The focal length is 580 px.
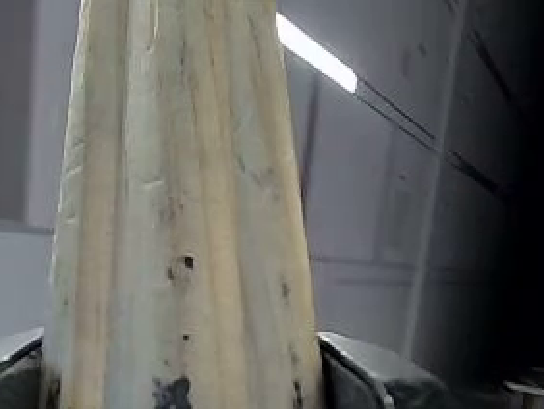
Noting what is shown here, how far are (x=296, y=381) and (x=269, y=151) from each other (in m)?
0.04

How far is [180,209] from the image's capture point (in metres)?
0.09

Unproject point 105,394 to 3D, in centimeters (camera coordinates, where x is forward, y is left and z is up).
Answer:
(7.3, 2.2, -2.5)

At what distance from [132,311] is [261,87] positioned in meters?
0.05

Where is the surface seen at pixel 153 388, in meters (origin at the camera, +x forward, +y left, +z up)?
(0.073, 0.015, -0.024)

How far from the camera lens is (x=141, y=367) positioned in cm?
7.4

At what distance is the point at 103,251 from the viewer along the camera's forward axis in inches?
3.29

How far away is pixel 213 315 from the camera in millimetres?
79

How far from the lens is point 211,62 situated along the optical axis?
0.10 metres

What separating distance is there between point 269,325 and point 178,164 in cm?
2.8

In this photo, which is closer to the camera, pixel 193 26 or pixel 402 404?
pixel 402 404

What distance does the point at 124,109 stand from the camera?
0.10 metres

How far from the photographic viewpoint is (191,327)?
0.253 ft

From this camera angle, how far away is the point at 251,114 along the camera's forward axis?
0.330 feet

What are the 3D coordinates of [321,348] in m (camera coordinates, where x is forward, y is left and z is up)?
(0.084, -0.007, -0.021)

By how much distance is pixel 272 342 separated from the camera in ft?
0.26

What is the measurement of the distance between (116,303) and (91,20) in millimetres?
55
